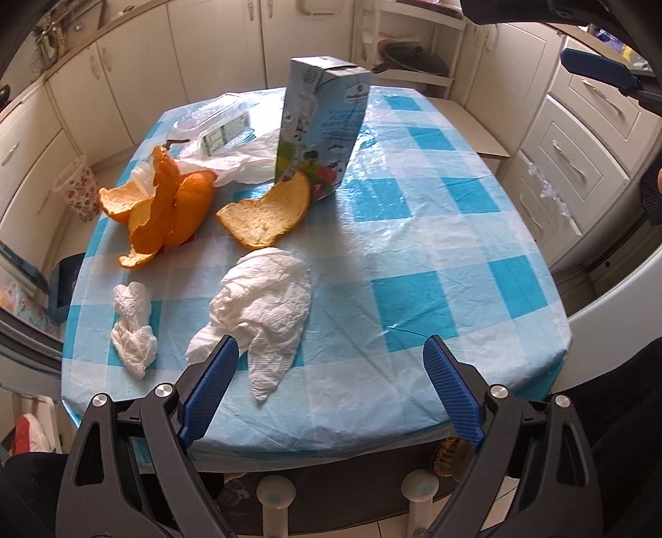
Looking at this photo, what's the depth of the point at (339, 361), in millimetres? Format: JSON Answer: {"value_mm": 156}
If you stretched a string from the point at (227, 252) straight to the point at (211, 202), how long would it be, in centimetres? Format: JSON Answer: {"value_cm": 5.1}
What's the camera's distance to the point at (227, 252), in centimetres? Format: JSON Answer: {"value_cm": 19.7}
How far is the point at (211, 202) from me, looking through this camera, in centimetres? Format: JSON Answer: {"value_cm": 20.5}
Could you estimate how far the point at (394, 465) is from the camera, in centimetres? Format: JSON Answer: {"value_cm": 44.2}
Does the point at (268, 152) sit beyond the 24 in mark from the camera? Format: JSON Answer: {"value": false}
